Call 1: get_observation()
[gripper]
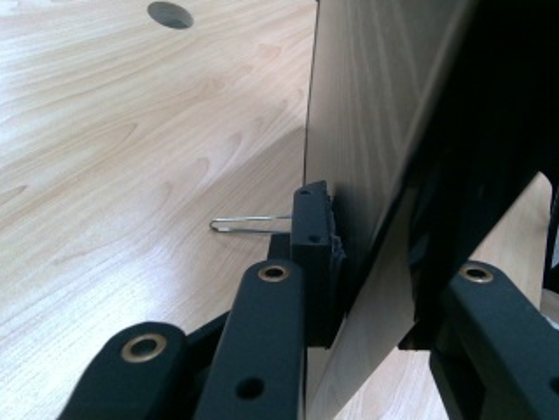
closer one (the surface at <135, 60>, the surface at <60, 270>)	the surface at <60, 270>
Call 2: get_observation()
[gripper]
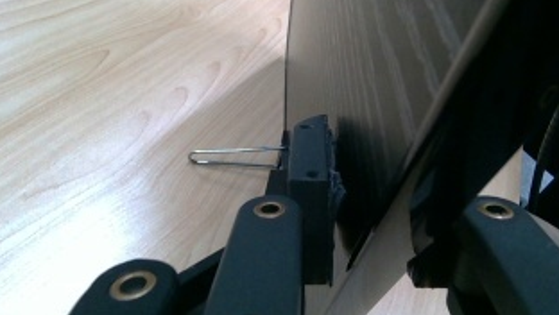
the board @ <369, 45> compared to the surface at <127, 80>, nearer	the board @ <369, 45>
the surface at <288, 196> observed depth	8.7 cm
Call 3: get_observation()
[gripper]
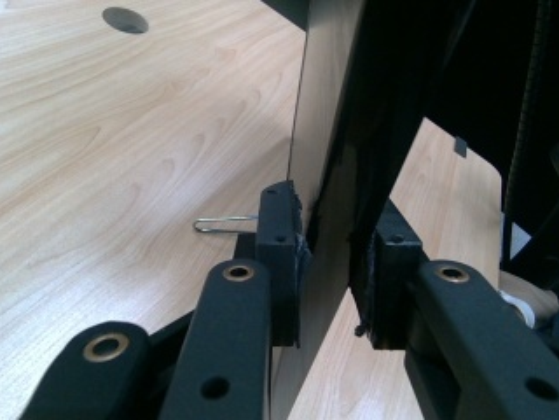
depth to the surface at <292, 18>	60.3 cm
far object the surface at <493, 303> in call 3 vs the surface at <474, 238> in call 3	the surface at <474, 238> in call 3
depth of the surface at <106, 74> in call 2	31.1 cm
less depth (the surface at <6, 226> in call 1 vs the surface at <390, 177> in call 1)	the surface at <390, 177> in call 1
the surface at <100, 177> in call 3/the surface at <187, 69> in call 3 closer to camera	the surface at <100, 177> in call 3
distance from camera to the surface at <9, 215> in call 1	25.8 cm
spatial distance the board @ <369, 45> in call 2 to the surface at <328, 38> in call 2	8.1 cm
